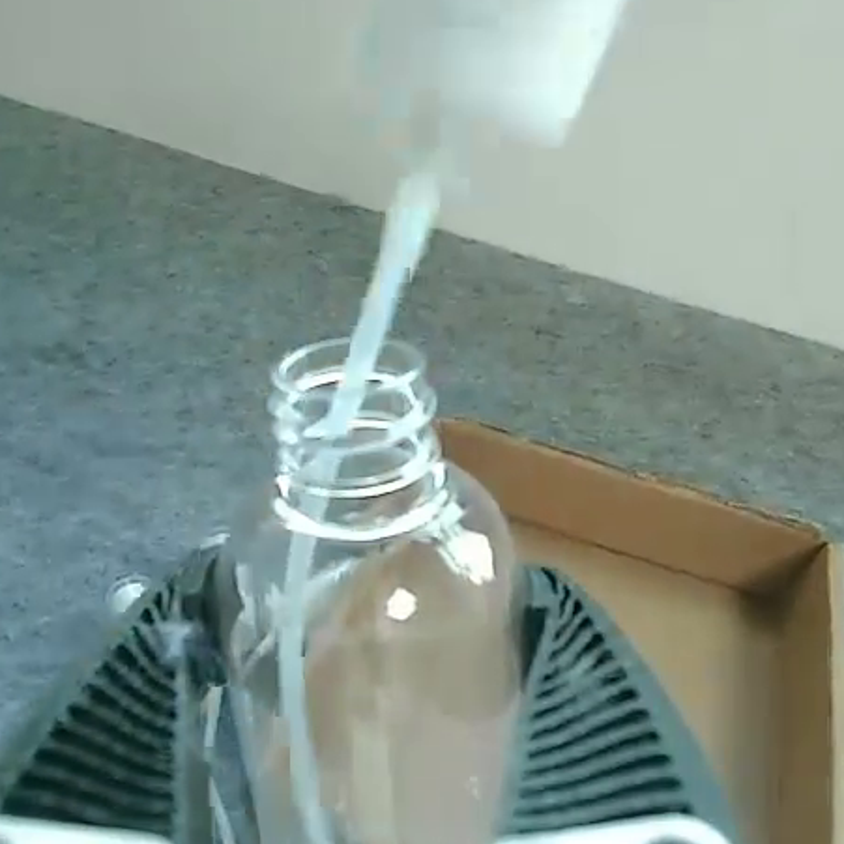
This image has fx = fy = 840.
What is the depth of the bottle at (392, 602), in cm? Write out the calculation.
Actual size ≈ 4.0 cm
Endpoints: (219, 602), (524, 602)
Size in the image = 524 − 219 = 305 px
Distance = focal length × actual size ÷ size in the image = 840 × 4.0 ÷ 305 = 11.0 cm
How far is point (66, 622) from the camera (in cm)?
29.6
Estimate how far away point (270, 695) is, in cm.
11.0
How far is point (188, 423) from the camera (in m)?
0.372
